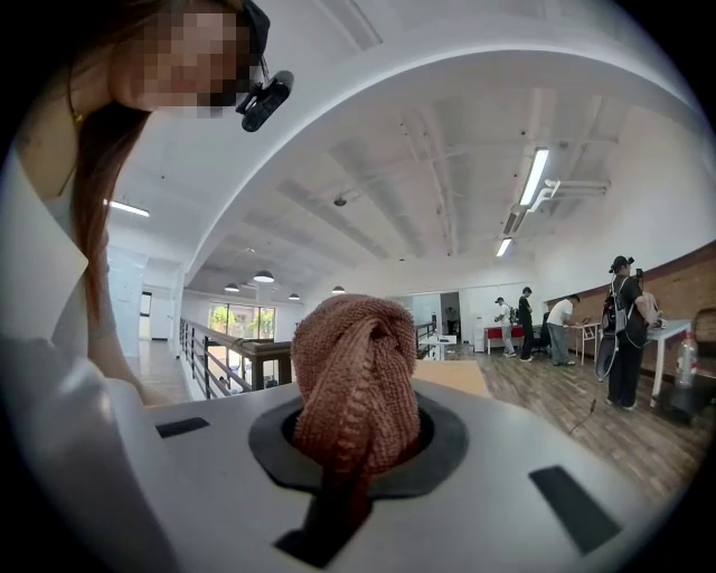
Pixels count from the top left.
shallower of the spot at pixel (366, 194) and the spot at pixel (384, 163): spot at pixel (384, 163)
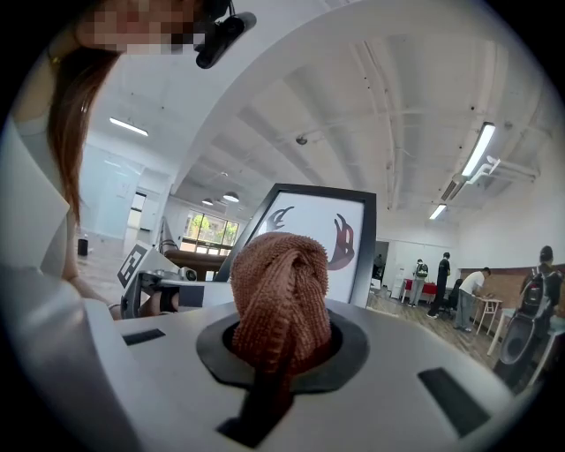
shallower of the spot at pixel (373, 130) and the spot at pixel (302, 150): spot at pixel (373, 130)
